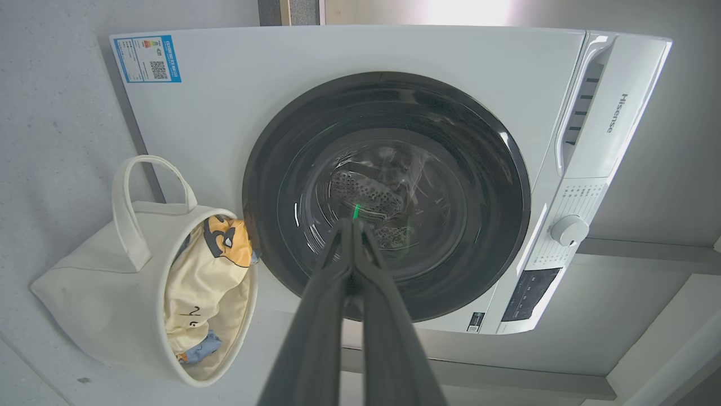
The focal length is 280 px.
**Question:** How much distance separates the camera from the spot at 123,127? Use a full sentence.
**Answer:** Seen from the camera, the spot at 123,127 lies at a depth of 0.48m.

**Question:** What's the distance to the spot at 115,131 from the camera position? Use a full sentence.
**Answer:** Looking through the camera, the spot at 115,131 is about 0.47m away.

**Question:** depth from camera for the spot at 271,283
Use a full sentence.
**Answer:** The camera is separated from the spot at 271,283 by 0.64m.

